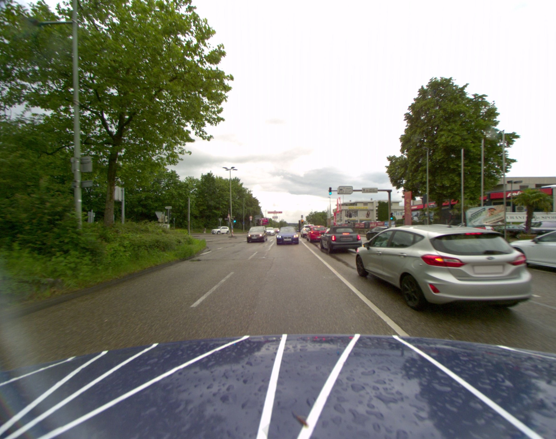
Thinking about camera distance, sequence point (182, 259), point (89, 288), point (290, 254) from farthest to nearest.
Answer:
1. point (290, 254)
2. point (182, 259)
3. point (89, 288)

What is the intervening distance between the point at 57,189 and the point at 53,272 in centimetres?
363

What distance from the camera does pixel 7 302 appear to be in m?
4.44

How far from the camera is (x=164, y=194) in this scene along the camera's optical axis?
43267mm

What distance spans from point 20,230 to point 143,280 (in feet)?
10.3

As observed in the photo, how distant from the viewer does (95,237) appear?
685cm

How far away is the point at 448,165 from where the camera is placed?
73.3 ft

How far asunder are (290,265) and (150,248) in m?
6.06

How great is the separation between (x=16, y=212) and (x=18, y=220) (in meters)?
0.85

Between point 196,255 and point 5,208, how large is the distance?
7.58m

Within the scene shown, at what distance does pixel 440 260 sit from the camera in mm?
3228

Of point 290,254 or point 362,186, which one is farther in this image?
point 362,186

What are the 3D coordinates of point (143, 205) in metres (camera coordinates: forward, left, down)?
(46.68, 28.32, -2.92)

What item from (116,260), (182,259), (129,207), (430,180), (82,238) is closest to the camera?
(82,238)

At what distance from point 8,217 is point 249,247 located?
12313 mm

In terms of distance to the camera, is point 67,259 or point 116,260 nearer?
point 67,259

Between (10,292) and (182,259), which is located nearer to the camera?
(10,292)

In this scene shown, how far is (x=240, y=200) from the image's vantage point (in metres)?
65.2

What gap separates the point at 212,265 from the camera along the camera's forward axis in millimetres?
9387

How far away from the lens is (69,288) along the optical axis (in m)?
5.38

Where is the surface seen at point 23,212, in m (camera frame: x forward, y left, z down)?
(5.78, 6.55, -0.18)

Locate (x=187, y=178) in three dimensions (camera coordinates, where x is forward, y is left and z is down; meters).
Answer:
(56.82, 23.27, -10.41)

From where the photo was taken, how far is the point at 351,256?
10.7 metres
